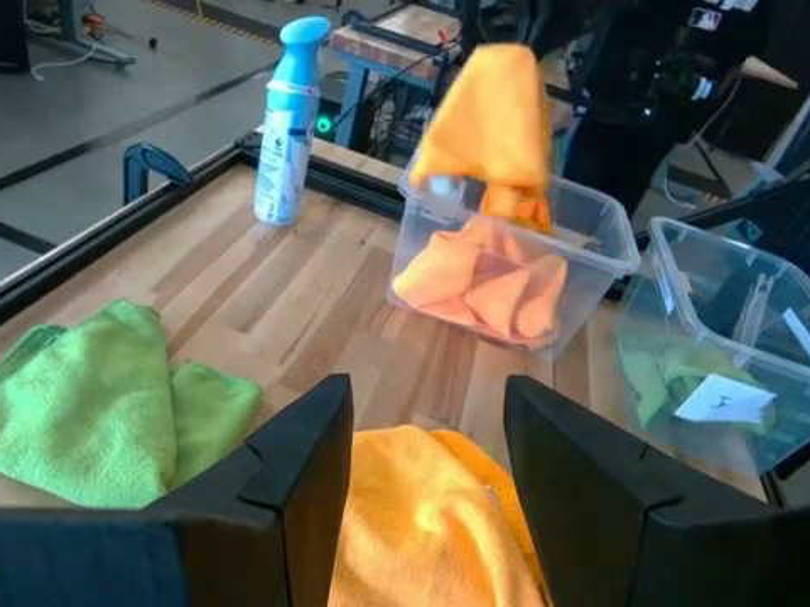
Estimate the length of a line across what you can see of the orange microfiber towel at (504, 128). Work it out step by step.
Physical size ≈ 13.6 cm
Edge pixels: (486, 185), (531, 51)
Apparent size = √((531 − 486)² + (185 − 51)²) = 141 px
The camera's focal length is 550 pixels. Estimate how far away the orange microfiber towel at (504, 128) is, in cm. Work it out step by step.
Depth = focal length × physical size ÷ apparent size = 550 × 13.6 ÷ 141 = 53.0 cm
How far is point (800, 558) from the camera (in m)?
0.041
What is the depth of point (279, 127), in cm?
63.0
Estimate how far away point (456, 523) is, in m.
0.361
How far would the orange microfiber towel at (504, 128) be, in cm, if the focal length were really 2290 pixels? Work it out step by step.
Depth = focal length × physical size ÷ apparent size = 2290 × 13.6 ÷ 141 = 220.9 cm
